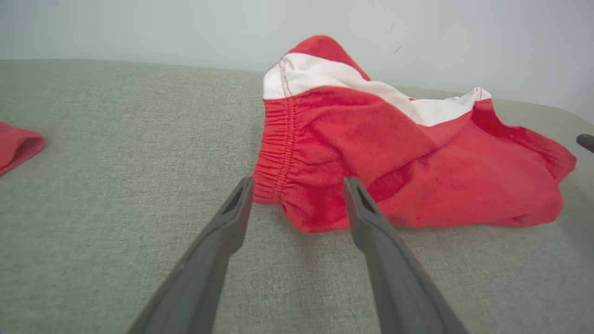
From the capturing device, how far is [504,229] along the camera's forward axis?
0.536 feet

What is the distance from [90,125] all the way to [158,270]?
0.133 meters

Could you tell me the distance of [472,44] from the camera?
0.423 m

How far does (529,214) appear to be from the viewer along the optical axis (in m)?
0.162

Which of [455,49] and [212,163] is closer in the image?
[212,163]

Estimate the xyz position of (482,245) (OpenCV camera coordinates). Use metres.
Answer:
(0.129, 0.059, 0.151)

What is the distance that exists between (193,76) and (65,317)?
0.218 m

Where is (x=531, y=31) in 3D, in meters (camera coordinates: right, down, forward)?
(0.460, -0.251, 0.411)

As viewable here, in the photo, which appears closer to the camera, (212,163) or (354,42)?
(212,163)

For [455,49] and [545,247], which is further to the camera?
[455,49]

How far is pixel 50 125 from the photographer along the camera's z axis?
164 mm

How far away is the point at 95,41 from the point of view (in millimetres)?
347

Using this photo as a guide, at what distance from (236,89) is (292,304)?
0.196 metres

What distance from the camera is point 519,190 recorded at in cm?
16.7

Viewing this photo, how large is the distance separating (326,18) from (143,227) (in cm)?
38.3

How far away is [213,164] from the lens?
15.9 centimetres

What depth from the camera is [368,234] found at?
7.7 cm

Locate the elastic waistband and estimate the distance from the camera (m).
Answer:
[274,158], 0.120 m

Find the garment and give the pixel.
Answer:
(418,162)
